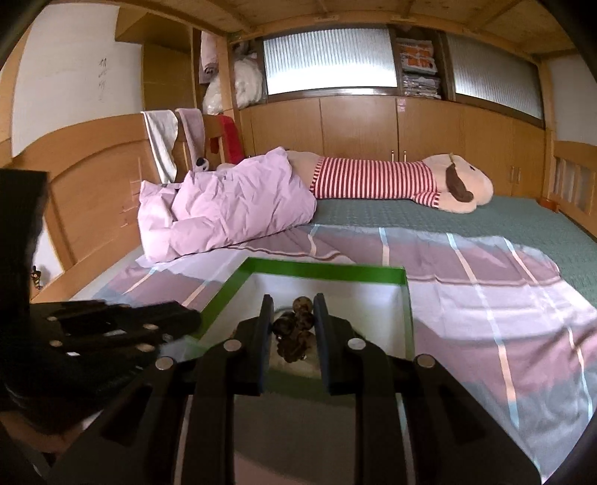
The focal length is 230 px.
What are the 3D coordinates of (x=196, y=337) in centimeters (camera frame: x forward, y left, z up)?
(27.9, 13.7, -13.1)

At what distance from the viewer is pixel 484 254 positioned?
17.07 inches

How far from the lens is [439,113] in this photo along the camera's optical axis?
840 mm

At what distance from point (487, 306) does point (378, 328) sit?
22.8 centimetres

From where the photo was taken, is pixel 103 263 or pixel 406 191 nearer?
pixel 103 263

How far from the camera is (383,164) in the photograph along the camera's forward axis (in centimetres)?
89.8

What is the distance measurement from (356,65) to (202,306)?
4.168ft

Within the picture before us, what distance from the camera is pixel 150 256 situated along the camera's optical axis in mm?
549

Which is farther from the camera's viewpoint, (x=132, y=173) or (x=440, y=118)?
(x=440, y=118)

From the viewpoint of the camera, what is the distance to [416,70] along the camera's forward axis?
0.928 metres

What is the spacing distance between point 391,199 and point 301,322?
0.882m

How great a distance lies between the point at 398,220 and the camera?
2.260ft

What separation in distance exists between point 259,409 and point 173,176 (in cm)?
77.9

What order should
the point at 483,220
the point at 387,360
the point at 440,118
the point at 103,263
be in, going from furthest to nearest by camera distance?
the point at 440,118 > the point at 483,220 > the point at 103,263 > the point at 387,360

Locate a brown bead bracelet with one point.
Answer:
(295, 330)

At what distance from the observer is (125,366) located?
7.0 centimetres

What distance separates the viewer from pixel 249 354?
0.075 metres

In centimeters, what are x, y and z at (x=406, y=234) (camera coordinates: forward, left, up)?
(57.2, -30.2, 2.2)
